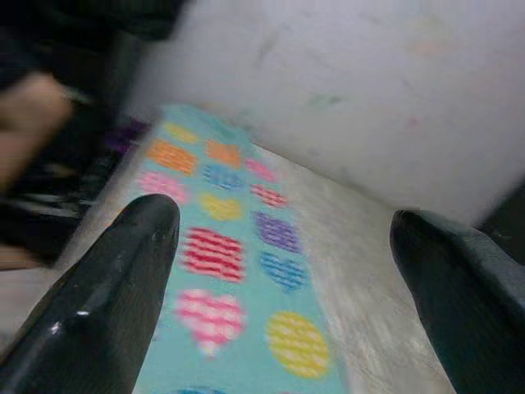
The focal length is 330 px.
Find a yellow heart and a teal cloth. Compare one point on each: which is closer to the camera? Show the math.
Yellow heart: pixel (223, 209), depth ≈ 84.8 cm
Teal cloth: pixel (244, 365), depth ≈ 52.3 cm
Comparison: 52.3 < 84.8
Closer: teal cloth
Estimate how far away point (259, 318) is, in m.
0.616
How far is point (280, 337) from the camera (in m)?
0.604
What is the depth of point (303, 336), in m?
0.634
